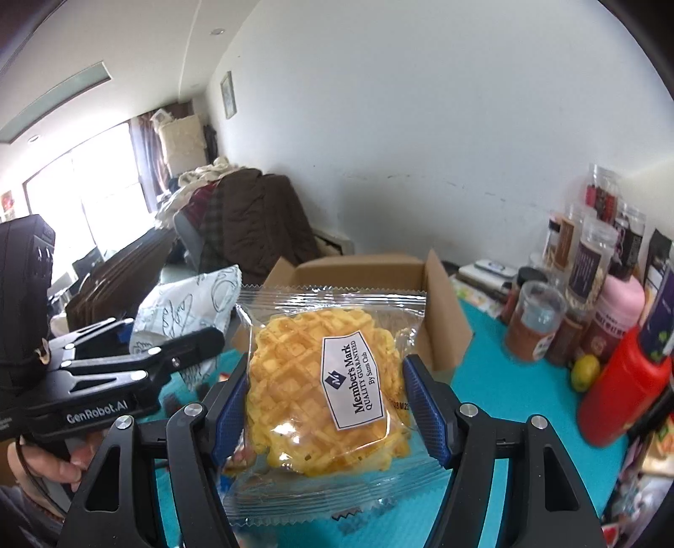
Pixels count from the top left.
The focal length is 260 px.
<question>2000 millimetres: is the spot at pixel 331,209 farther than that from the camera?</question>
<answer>no</answer>
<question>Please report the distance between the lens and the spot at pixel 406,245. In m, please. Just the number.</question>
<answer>0.738</answer>
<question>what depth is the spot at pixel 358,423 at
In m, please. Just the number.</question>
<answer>0.082</answer>
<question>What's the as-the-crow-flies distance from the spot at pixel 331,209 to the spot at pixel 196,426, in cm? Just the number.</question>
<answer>101.2</answer>
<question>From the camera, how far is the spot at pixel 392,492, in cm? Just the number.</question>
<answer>20.9</answer>
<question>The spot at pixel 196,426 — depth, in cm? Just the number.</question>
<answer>6.3</answer>
